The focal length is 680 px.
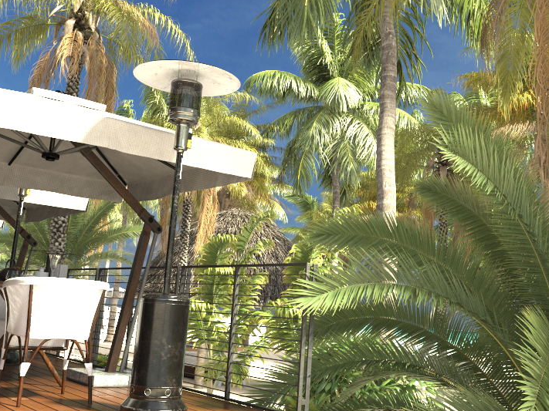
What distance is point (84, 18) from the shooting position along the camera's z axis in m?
18.7

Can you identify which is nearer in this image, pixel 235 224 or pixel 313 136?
pixel 235 224

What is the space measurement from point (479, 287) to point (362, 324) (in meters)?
1.16

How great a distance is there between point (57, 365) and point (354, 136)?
25606mm

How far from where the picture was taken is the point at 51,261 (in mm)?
5249

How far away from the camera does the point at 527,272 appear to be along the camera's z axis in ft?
17.8

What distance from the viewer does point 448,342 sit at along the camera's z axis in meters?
5.91

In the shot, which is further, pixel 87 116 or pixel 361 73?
pixel 361 73

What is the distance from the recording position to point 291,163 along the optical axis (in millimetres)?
31961

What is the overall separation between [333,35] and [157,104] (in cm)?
1404

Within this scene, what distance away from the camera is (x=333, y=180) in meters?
30.3

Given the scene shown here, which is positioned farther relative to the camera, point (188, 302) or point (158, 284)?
point (158, 284)

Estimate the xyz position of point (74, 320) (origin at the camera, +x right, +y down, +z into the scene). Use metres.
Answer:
(-1.28, 0.74, 4.51)

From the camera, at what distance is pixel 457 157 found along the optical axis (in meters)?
4.33

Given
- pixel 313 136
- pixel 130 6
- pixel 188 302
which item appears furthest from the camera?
pixel 313 136

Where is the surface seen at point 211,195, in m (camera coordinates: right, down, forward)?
(-1.96, -0.32, 21.74)

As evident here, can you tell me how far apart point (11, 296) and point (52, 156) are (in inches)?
54.6

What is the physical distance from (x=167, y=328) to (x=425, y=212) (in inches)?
692

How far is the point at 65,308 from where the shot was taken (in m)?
4.46

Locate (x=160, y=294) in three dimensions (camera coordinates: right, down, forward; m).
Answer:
(-0.68, 0.54, 4.19)

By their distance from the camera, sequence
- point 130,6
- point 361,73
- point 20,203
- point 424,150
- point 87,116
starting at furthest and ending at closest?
point 361,73, point 424,150, point 130,6, point 20,203, point 87,116

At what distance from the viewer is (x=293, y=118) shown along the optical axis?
30.5 m

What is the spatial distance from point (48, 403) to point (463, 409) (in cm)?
260
